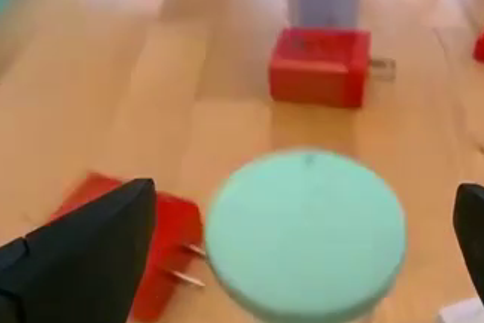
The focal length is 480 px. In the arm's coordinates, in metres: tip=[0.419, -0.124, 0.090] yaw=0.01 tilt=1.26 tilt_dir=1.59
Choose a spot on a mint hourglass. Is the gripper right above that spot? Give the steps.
Mint hourglass: pixel (309, 235)
Going straight down, the gripper lands at: (302, 202)
Error right in the picture ≈ 0.001 m
Error up in the picture ≈ -0.009 m
Picture right, in the arm's axes = (cos(yaw), sin(yaw)) = (cos(0.01), sin(0.01)) = (1.000, 0.010)
Picture up, in the arm's axes = (-sin(yaw), cos(yaw)) = (-0.010, 1.000)
Move = error right * picture right + error up * picture up = 0.001 * (1.000, 0.010) + (-0.009) * (-0.010, 1.000) = (0.001, -0.009) m
Target = tip + move = (0.419, -0.124) + (0.001, -0.009) = (0.420, -0.133) m
Distance to move = sqrt(0.001^2 + (-0.009)^2) = 0.009 m
Lined up (within 0.02 m)? 0.009 < 0.02, so yes
